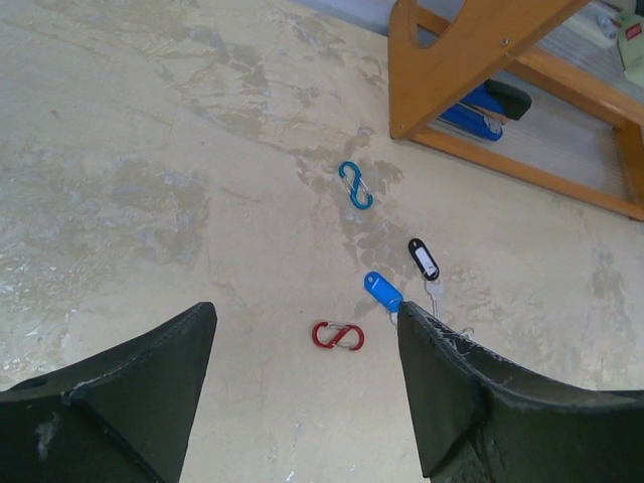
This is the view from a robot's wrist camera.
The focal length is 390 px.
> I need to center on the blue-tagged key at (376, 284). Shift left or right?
right
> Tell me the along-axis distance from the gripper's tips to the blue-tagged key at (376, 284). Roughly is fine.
0.14 meters
